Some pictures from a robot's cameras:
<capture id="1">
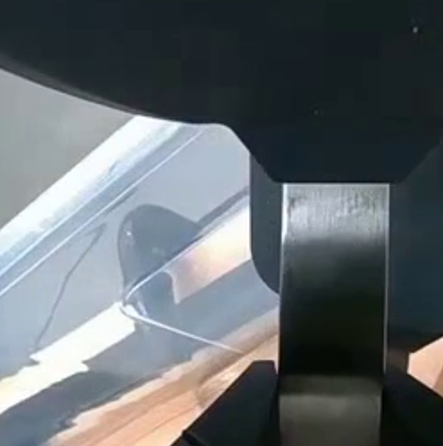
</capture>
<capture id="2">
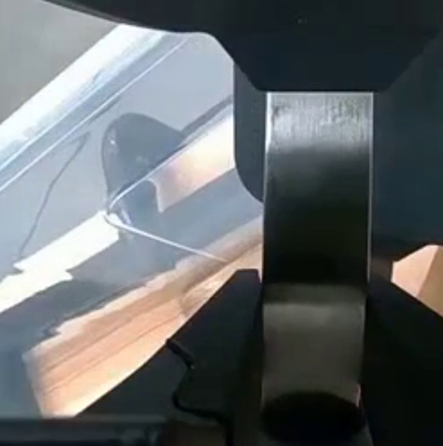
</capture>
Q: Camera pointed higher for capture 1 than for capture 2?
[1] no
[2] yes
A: 2
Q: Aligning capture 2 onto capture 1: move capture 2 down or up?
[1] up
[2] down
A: 2
